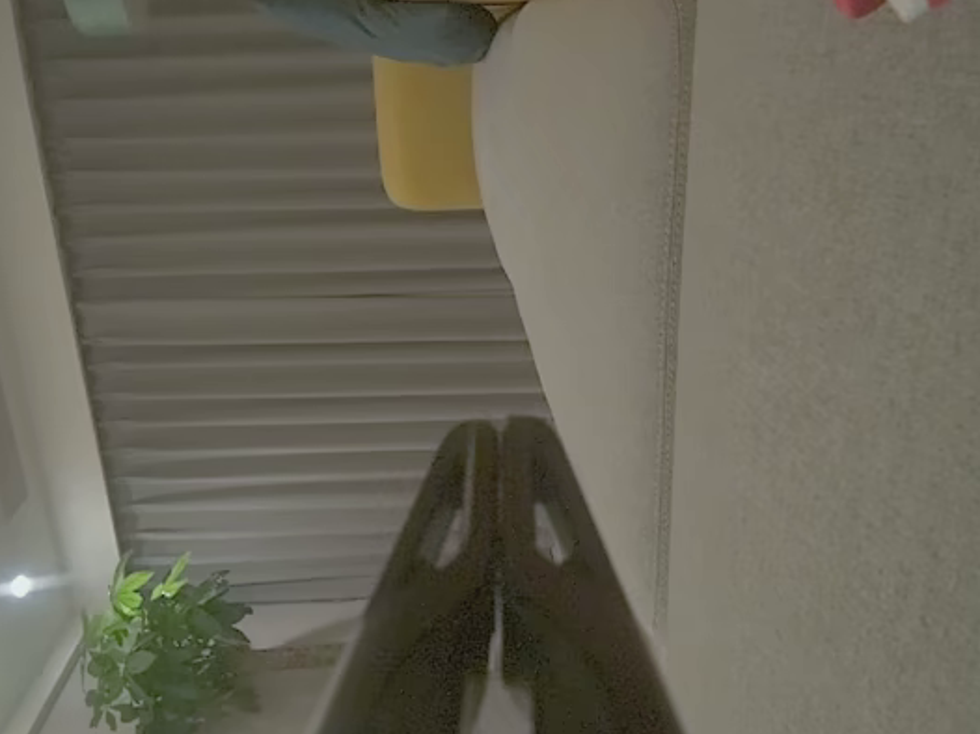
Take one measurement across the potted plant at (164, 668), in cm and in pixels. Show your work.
Actual span ≈ 63.5 cm
Edges: (83, 672), (248, 665)
Span in the image = √((248 − 83)² + (672 − 665)²) = 165 px
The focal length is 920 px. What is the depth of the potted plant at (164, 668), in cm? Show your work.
Distance from the camera = focal length × actual span / span in the image = 920 × 63.5 / 165 = 354.1 cm
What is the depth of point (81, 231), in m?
3.835
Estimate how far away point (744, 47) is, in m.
0.315
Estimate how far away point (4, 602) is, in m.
3.773
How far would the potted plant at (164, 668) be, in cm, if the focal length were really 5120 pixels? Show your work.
Distance from the camera = focal length × actual span / span in the image = 5120 × 63.5 / 165 = 1970.4 cm
